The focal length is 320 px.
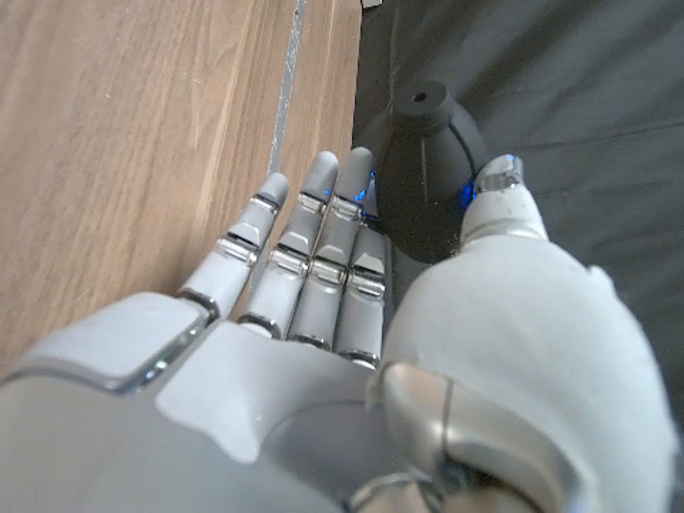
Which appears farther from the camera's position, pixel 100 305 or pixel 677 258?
pixel 677 258

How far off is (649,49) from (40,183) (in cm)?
81.8

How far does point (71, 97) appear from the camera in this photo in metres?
0.13

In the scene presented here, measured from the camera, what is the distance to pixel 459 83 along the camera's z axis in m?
0.61

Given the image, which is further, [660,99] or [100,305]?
[660,99]

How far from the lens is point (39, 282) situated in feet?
0.39

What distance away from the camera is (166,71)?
0.594ft

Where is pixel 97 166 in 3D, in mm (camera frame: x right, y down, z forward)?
(-109, -37, 141)

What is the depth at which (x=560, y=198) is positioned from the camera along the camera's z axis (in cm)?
51.3

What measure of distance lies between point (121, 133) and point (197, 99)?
2.61 inches

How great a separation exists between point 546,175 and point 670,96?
22.1cm

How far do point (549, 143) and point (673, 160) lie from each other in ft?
0.55

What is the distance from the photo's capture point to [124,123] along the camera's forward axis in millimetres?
155

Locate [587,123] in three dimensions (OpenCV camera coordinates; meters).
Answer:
(0.407, -0.203, 0.538)

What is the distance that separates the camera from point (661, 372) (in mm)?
419

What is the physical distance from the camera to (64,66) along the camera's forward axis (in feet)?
0.43

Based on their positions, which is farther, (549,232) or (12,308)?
(549,232)
